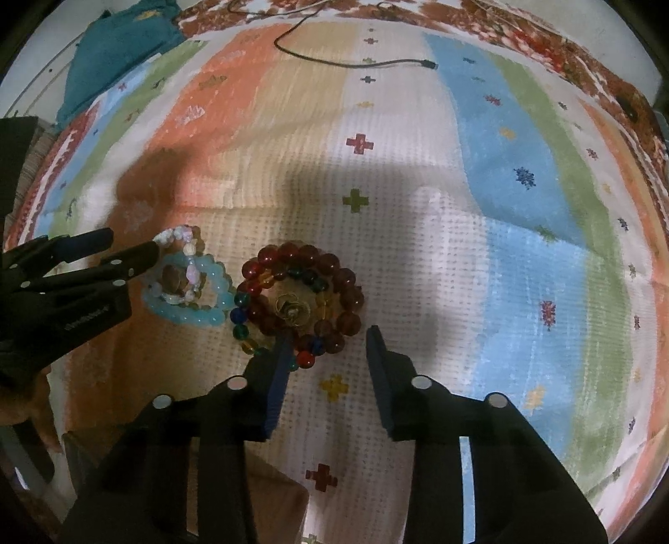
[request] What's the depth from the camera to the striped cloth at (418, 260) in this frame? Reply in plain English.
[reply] In camera coordinates, the striped cloth at (418, 260) has a depth of 14.5 centimetres.
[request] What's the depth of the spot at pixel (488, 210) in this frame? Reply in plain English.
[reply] In camera coordinates, the spot at pixel (488, 210) has a depth of 14.9 centimetres.
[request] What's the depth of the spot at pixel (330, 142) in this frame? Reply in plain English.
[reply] In camera coordinates, the spot at pixel (330, 142) has a depth of 17.7 centimetres.
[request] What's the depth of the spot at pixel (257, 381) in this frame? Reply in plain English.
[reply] In camera coordinates, the spot at pixel (257, 381) has a depth of 7.7 centimetres.
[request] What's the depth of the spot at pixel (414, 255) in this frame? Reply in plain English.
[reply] In camera coordinates, the spot at pixel (414, 255) has a depth of 14.6 centimetres.
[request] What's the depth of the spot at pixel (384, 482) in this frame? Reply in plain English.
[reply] In camera coordinates, the spot at pixel (384, 482) has a depth of 10.8 centimetres.
